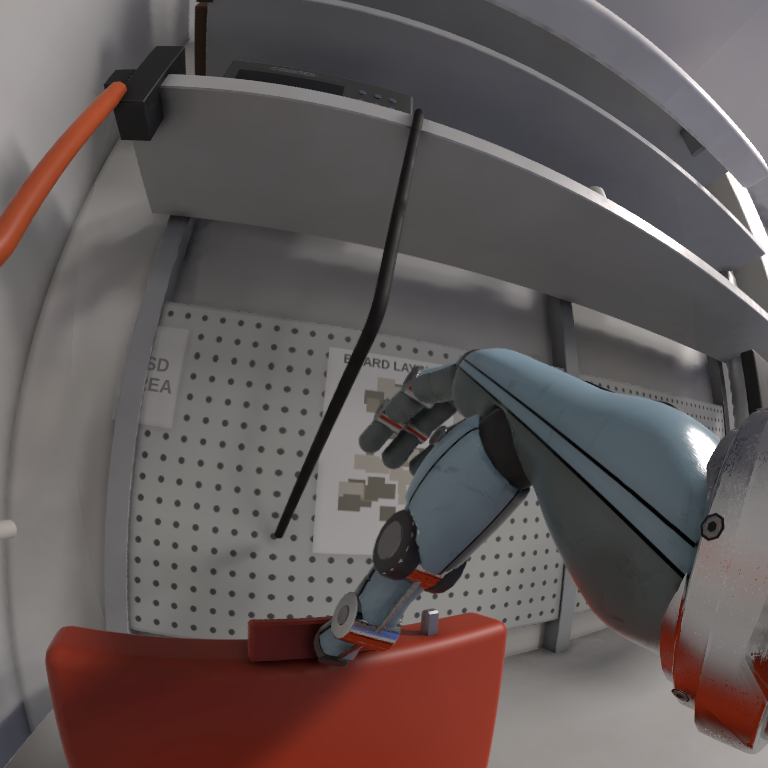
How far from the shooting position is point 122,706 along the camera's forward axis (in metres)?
0.087

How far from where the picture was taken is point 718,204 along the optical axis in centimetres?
69.2

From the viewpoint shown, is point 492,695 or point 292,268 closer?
point 492,695

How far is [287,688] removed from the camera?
12.1 cm

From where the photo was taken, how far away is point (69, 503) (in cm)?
43.3

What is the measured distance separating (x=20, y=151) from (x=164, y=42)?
0.527 metres

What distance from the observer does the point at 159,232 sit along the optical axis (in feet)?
1.844

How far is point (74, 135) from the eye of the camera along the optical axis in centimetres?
21.0

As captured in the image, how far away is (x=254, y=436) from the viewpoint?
0.510 metres

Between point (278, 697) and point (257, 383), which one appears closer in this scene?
point (278, 697)

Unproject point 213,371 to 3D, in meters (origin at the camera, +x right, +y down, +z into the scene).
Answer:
(-0.233, -0.017, 0.511)

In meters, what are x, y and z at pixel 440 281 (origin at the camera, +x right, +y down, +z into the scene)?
(0.103, -0.187, 0.704)

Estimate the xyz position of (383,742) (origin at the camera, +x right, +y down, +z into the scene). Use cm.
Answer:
(0.0, 16.7, 13.2)

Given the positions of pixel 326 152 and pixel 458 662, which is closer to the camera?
pixel 458 662

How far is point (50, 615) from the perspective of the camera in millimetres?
376

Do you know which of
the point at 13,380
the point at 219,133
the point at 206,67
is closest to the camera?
the point at 219,133

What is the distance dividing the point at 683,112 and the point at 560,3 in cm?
42.9

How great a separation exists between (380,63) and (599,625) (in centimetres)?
117.1

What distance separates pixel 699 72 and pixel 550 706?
2.578m

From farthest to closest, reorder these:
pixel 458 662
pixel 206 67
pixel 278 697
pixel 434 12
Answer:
pixel 434 12 → pixel 206 67 → pixel 458 662 → pixel 278 697

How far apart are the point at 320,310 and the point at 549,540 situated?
21.59 inches

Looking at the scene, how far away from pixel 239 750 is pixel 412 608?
465 millimetres

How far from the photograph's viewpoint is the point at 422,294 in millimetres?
685
